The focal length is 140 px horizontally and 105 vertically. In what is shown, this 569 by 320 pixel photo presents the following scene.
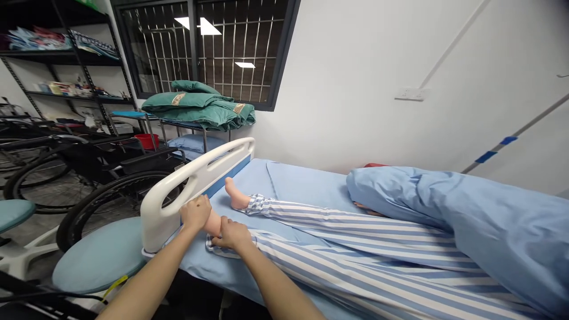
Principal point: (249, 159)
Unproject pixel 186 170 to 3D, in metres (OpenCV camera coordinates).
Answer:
(-0.196, 0.045, 0.428)

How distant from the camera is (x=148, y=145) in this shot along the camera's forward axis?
174.5cm

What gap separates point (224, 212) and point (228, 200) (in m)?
0.075

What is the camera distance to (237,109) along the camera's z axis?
1.127 m

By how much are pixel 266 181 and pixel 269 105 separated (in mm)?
980

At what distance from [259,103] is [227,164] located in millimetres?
1030

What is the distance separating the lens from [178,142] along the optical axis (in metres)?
1.502

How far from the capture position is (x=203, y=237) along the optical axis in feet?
1.474

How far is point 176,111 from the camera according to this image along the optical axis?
117.9 cm

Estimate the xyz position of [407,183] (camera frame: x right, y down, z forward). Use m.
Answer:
(0.600, 0.120, 0.522)

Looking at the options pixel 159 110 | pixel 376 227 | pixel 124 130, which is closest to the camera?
pixel 376 227

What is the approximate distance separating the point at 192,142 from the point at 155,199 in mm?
1220

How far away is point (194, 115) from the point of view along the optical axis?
1.050 metres

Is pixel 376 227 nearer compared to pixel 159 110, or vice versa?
pixel 376 227

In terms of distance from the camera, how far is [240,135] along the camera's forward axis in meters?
1.594

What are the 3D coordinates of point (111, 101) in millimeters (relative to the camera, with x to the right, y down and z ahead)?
(-1800, -1008, 1798)

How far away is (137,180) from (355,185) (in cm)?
111.0

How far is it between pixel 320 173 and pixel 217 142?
1.234 m

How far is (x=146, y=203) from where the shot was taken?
35.2 centimetres

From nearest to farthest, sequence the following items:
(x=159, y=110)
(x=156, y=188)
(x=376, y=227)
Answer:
(x=156, y=188) → (x=376, y=227) → (x=159, y=110)

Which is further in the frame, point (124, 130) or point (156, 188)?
point (124, 130)

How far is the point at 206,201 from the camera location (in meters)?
0.413

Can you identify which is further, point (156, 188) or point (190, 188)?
point (190, 188)
